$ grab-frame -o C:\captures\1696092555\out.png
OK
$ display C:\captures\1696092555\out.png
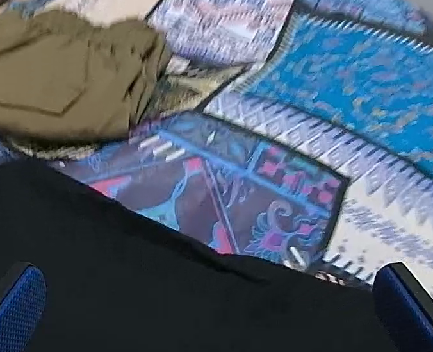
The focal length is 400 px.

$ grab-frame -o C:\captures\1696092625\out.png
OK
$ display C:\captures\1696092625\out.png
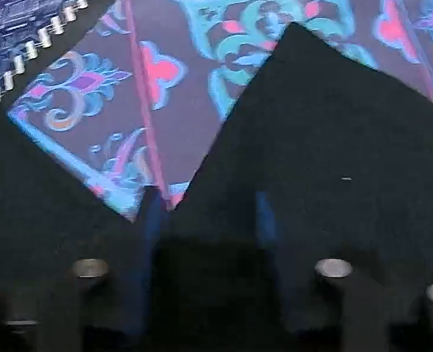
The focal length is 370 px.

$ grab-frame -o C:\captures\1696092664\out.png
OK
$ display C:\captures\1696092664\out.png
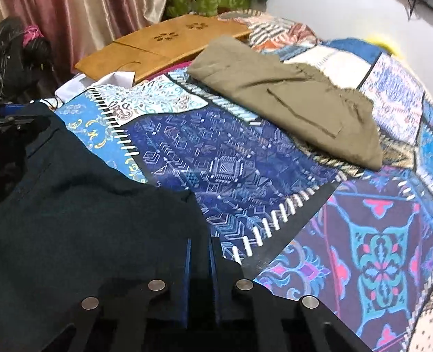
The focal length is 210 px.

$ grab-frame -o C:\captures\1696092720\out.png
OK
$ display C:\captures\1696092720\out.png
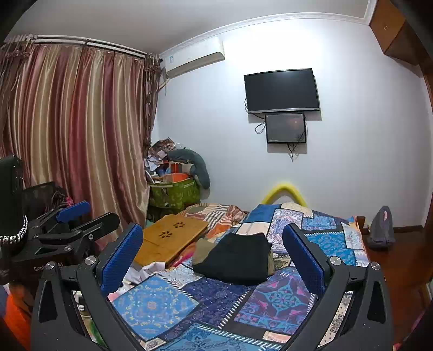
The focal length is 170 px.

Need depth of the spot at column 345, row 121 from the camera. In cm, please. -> The camera is 115.2cm from the spot at column 345, row 121.
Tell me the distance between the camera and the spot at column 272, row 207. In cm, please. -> About 94.3cm from the camera.
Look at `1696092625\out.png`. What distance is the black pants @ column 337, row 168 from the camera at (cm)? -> 15.0cm.
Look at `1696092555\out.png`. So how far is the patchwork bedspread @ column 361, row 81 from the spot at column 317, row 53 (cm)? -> Estimated: 7.6cm.
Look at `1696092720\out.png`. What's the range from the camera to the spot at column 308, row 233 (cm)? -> About 68.9cm.
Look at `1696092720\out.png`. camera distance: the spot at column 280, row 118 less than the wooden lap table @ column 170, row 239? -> no
